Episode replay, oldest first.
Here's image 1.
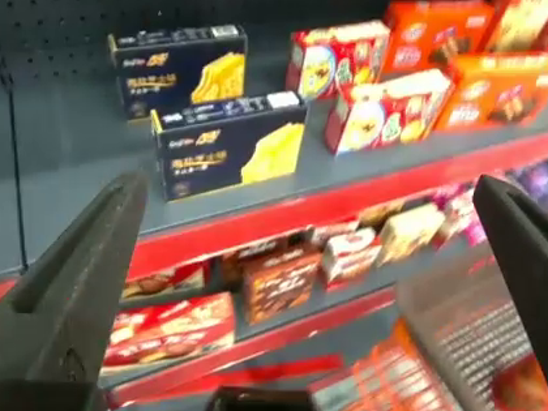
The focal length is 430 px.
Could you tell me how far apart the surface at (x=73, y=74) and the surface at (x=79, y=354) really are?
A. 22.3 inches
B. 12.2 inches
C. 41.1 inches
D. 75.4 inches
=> A. 22.3 inches
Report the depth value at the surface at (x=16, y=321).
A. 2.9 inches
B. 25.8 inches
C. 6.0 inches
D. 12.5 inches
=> A. 2.9 inches
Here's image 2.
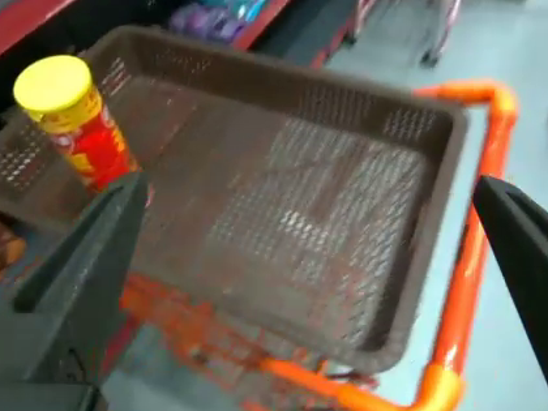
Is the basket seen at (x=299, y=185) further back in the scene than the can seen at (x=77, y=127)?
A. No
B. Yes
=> B. Yes
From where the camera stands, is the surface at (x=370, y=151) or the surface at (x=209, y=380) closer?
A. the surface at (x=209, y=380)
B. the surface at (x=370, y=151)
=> B. the surface at (x=370, y=151)
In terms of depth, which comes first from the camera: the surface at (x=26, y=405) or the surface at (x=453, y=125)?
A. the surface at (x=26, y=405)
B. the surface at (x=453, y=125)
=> A. the surface at (x=26, y=405)
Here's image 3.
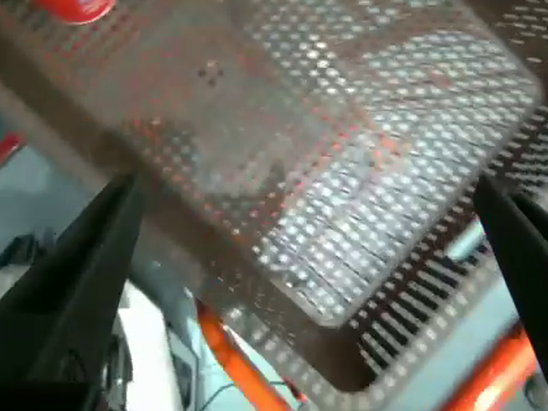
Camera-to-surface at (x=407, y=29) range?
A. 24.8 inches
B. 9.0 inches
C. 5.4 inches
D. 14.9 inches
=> D. 14.9 inches
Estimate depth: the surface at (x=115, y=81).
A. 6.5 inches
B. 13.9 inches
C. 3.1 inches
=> B. 13.9 inches
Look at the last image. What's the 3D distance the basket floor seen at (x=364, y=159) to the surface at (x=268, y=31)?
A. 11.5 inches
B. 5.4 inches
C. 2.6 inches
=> B. 5.4 inches
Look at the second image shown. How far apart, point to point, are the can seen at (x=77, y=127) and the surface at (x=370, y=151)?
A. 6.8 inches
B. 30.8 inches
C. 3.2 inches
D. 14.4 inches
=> D. 14.4 inches
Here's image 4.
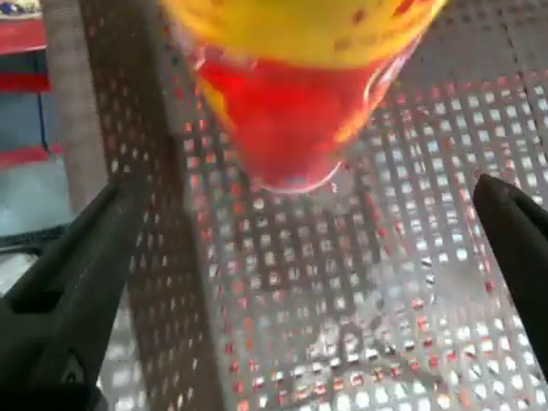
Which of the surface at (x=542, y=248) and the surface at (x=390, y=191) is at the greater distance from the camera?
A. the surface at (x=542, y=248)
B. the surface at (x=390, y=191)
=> B. the surface at (x=390, y=191)
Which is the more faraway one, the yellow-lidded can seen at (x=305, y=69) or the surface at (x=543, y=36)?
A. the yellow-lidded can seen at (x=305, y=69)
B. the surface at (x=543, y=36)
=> B. the surface at (x=543, y=36)
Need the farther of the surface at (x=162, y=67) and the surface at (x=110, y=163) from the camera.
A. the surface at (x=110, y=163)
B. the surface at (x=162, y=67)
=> B. the surface at (x=162, y=67)
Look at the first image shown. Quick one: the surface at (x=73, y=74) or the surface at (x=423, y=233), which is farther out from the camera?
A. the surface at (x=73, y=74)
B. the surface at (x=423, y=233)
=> B. the surface at (x=423, y=233)
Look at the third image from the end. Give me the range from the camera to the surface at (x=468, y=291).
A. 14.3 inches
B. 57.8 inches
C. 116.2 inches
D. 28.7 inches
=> A. 14.3 inches
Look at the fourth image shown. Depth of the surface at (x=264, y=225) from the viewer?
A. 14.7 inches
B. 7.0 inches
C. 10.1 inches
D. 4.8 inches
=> C. 10.1 inches
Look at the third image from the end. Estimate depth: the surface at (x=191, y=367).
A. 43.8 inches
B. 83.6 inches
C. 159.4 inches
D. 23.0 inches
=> A. 43.8 inches
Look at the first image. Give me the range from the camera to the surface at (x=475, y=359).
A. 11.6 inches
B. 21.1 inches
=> B. 21.1 inches
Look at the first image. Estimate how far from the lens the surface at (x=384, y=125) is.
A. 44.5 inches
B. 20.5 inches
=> B. 20.5 inches
